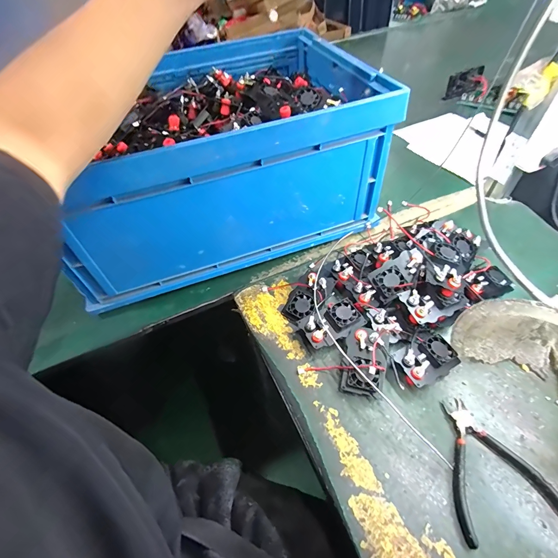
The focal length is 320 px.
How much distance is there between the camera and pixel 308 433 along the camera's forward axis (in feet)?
1.340

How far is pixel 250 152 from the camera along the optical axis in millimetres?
422

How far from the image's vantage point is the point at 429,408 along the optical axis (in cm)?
41.9

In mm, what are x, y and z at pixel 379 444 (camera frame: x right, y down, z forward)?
(124, 205, 396)

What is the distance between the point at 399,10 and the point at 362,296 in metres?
1.789

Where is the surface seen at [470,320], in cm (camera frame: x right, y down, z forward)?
(24.6, 5.3, 41.1)

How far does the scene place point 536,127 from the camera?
52.9 centimetres

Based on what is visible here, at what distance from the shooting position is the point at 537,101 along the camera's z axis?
19.77 inches

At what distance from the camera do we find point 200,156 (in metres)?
0.397

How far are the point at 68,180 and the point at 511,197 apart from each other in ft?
2.517

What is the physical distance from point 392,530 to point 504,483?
14.3 cm

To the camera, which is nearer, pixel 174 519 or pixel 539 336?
pixel 174 519

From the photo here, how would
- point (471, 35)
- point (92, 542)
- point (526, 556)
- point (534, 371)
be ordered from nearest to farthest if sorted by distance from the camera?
point (92, 542) < point (526, 556) < point (534, 371) < point (471, 35)

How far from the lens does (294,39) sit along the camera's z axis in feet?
2.141

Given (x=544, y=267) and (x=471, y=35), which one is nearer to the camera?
(x=544, y=267)

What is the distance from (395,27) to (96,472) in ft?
6.463

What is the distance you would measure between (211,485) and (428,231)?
1.695 feet

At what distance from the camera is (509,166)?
1.988ft

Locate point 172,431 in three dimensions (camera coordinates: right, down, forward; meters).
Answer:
(-0.307, 0.440, 0.921)

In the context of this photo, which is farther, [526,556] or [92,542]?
[526,556]

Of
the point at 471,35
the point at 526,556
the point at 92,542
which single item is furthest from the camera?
the point at 471,35

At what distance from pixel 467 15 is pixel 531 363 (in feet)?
6.424

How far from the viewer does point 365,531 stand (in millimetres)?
344
